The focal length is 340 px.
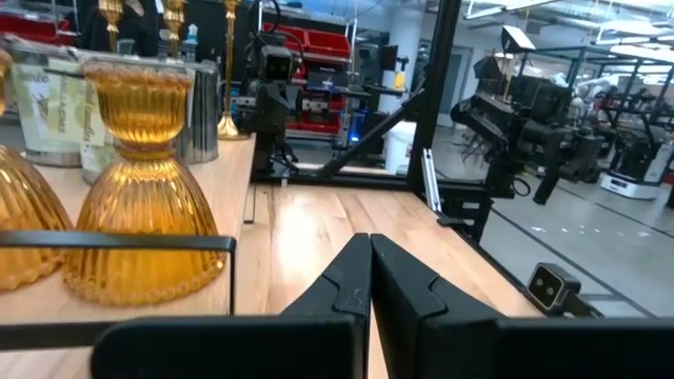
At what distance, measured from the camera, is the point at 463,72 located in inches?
182.98

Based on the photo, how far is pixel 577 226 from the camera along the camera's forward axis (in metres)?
3.236

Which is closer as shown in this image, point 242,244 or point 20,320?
point 20,320

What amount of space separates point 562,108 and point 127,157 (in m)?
0.829

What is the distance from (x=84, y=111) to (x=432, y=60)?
66.3 cm

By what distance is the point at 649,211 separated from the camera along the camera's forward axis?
13.265 ft

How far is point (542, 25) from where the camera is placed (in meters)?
4.567

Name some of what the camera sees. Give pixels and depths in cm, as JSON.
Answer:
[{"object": "amber holder", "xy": [142, 190], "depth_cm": 14.8}]

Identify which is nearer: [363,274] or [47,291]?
[363,274]

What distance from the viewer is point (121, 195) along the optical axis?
0.146 m

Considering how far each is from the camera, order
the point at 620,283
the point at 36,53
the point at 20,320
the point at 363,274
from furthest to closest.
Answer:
the point at 620,283, the point at 36,53, the point at 20,320, the point at 363,274

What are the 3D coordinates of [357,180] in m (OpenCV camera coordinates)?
(0.041, -0.028, 0.802)

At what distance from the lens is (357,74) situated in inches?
188.72

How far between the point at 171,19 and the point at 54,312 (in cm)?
39.5

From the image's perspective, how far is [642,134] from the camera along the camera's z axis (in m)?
4.193

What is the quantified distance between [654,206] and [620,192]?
389mm

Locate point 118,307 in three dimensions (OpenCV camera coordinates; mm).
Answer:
(-89, 46, 136)

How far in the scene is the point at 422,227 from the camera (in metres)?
0.632
